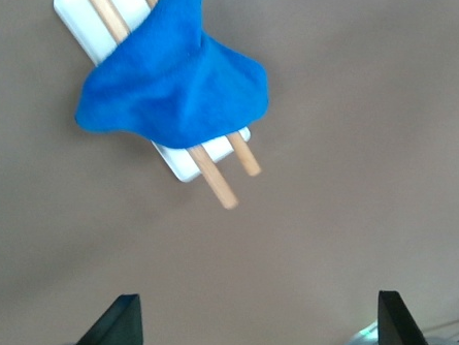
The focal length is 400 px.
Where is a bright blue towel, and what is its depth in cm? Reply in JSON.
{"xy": [172, 87], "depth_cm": 32.9}
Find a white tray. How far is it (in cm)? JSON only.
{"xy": [73, 8], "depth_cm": 40.6}
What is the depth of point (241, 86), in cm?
41.5
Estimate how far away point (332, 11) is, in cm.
52.6
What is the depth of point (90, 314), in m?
0.489
